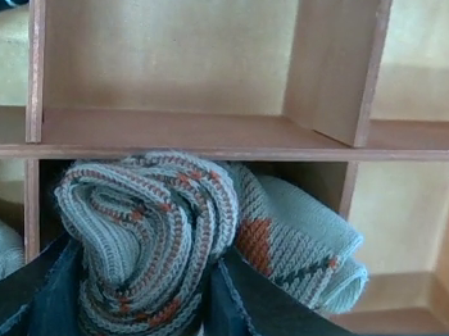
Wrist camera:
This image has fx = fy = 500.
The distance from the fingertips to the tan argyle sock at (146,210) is 31mm.
